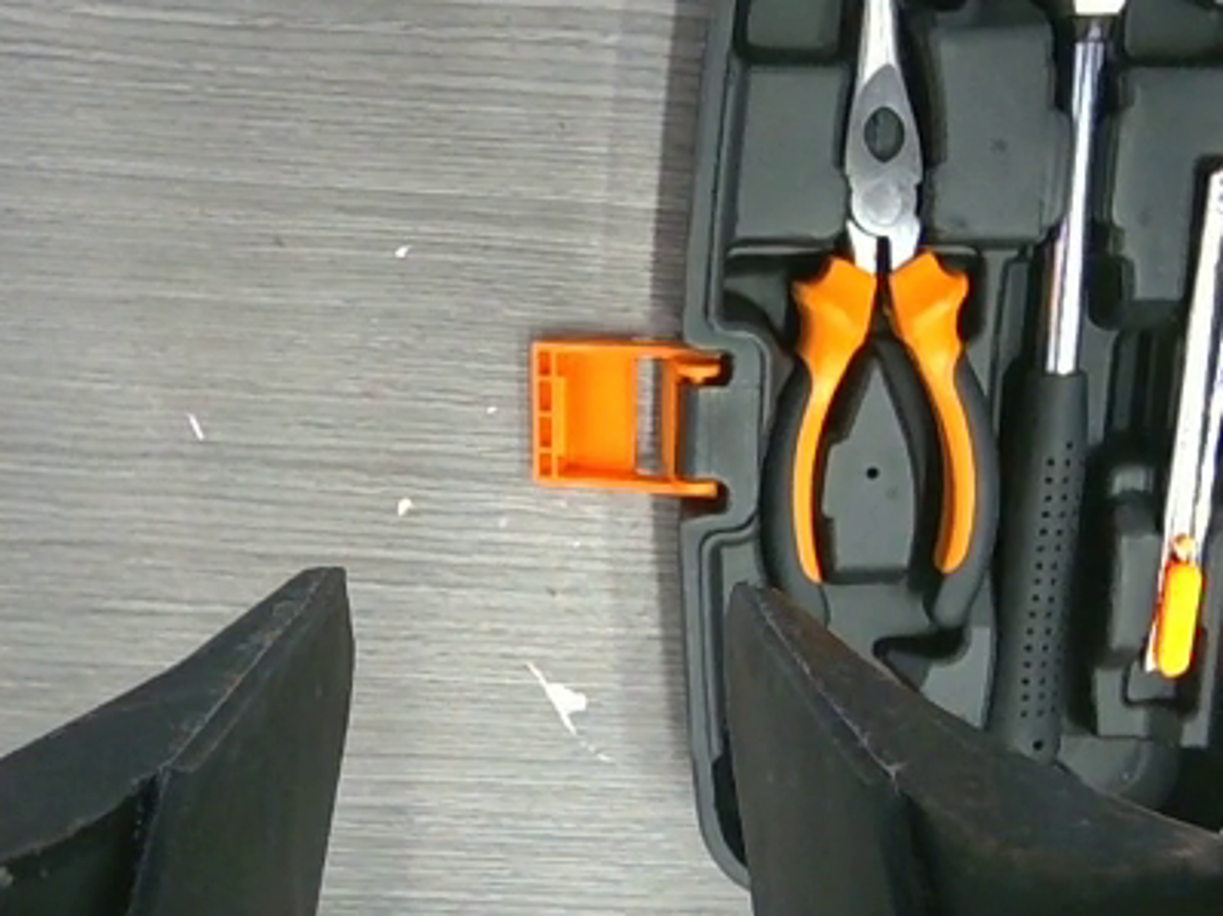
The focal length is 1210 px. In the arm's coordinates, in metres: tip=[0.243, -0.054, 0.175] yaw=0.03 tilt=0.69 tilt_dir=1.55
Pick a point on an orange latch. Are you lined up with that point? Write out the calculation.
Orange latch: at (608, 412)
Going straight down, the gripper lands at: (512, 405)
Offset right in the picture ≈ 0.024 m
Offset up in the picture ≈ 0.000 m
Picture right, in the arm's axes = (cos(yaw), sin(yaw)) = (cos(0.03), sin(0.03)) = (1.000, 0.030)
Picture up, in the arm's axes = (-sin(yaw), cos(yaw)) = (-0.030, 1.000)
Move = offset right × picture right + offset up × picture up = 0.024 × (1.000, 0.030) + 0.000 × (-0.030, 1.000) = (0.024, 0.001) m
Target = tip + move = (0.243, -0.054) + (0.024, 0.001) = (0.267, -0.053) m
Distance to move = √(0.024² + 0.001²) = 0.024 m
Lined up (within 0.02 m)? 0.024 ≥ 0.02, so no
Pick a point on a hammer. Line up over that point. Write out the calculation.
Hammer: at (1071, 212)
Going straight down, the gripper lands at: (512, 405)
Offset right in the picture ≈ 0.128 m
Offset up in the picture ≈ 0.051 m
Picture right, in the arm's axes = (cos(yaw), sin(yaw)) = (cos(0.03), sin(0.03)) = (1.000, 0.030)
Picture up, in the arm's axes = (-sin(yaw), cos(yaw)) = (-0.030, 1.000)
Move = offset right × picture right + offset up × picture up = 0.128 × (1.000, 0.030) + 0.051 × (-0.030, 1.000) = (0.126, 0.055) m
Target = tip + move = (0.243, -0.054) + (0.126, 0.055) = (0.369, 0.001) m
Distance to move = √(0.126² + 0.055²) = 0.137 m
Lined up before the move (within 0.02 m)? 0.137 ≥ 0.02, so no
